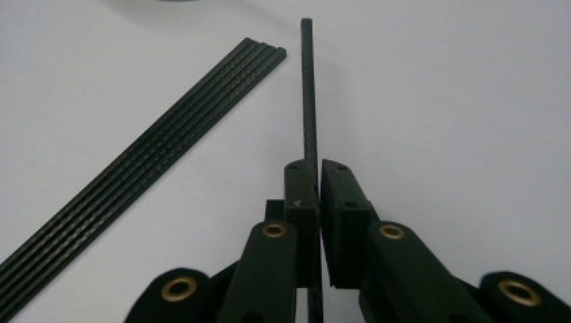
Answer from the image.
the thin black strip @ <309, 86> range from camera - 12.8 centimeters
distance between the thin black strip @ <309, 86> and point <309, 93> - 0.4 centimeters
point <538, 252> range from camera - 12.3 centimeters
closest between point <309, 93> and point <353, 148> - Point <309, 93>
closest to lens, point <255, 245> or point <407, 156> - Point <255, 245>
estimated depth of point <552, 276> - 11.9 centimeters
